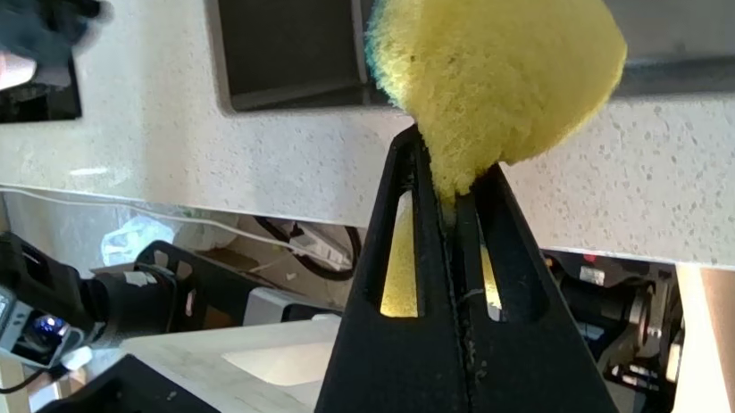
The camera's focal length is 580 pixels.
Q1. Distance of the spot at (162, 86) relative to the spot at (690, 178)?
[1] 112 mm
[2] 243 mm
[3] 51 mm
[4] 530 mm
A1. [4]

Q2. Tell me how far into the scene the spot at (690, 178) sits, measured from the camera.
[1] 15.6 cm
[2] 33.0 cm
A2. [2]

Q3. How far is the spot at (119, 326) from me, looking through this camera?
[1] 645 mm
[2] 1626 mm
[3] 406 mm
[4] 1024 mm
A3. [1]

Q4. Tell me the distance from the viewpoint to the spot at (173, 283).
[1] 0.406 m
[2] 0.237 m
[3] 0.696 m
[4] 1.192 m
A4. [3]

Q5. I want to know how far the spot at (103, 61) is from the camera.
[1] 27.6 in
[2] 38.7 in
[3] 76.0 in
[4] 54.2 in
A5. [1]

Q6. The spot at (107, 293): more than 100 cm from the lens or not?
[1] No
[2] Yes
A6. [1]

